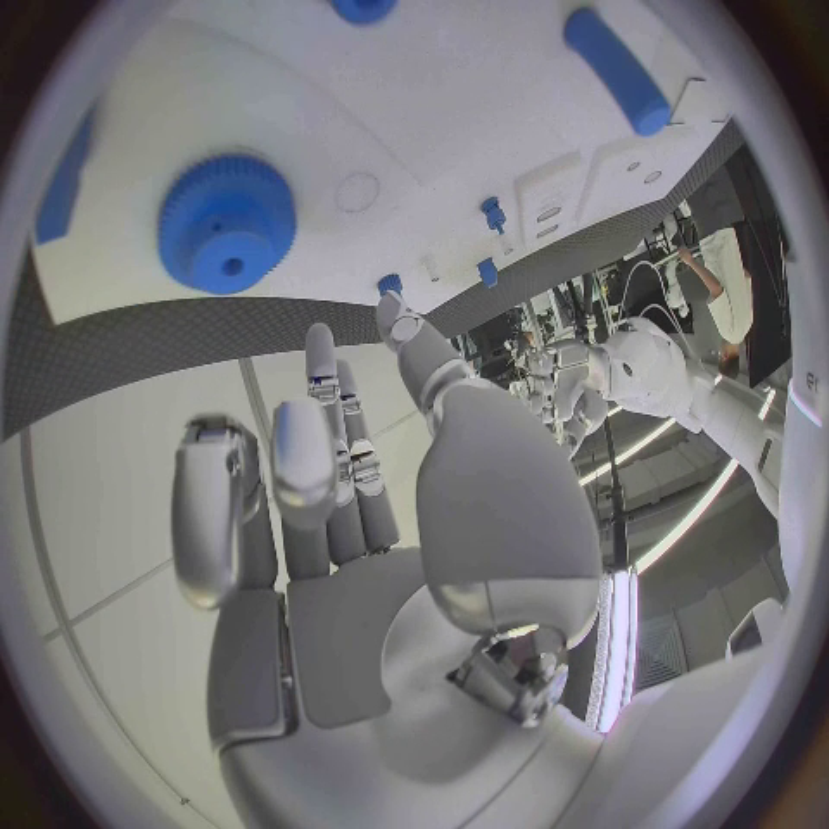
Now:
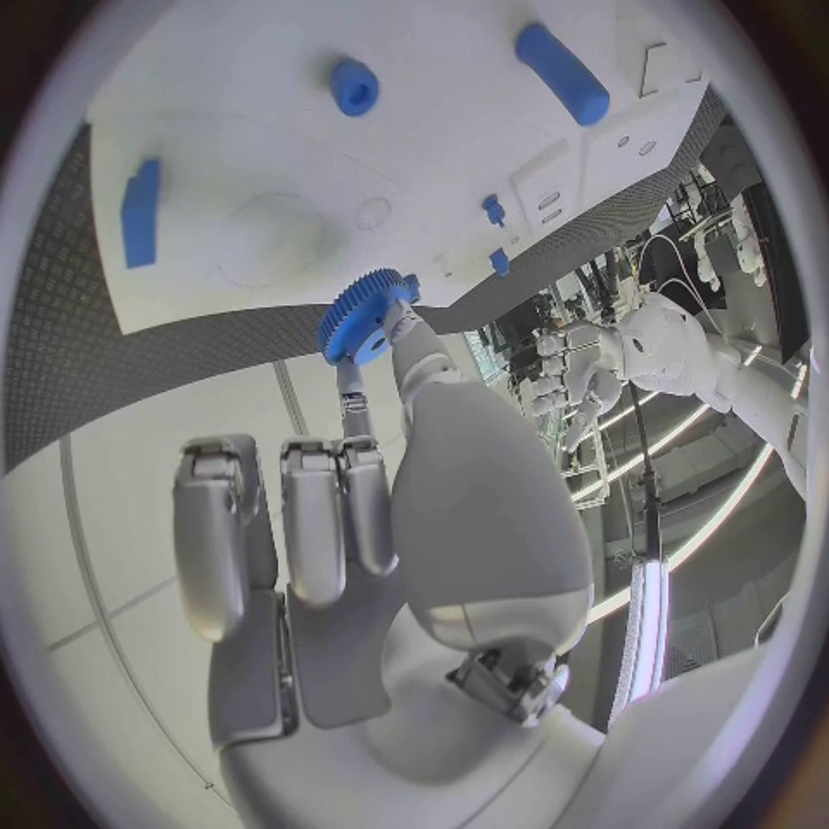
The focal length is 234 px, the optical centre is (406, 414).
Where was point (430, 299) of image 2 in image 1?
[412, 303]
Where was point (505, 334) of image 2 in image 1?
[477, 343]
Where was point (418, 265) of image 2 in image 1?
[403, 264]
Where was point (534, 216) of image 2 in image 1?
[531, 228]
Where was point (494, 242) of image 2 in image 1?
[487, 250]
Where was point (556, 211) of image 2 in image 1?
[553, 226]
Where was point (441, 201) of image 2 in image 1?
[439, 192]
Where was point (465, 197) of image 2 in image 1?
[465, 194]
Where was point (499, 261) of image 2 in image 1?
[488, 271]
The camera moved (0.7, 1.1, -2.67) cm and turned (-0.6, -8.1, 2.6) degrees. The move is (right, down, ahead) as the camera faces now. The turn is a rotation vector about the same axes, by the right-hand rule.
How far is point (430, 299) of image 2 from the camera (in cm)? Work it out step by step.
Same point in image 1: (412, 303)
Lens distortion: too large to triangulate
Estimated depth ≈ 32.4 cm
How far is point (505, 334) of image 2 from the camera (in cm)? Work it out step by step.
Same point in image 1: (477, 343)
Lens distortion: too large to triangulate
Estimated depth ≈ 181.6 cm
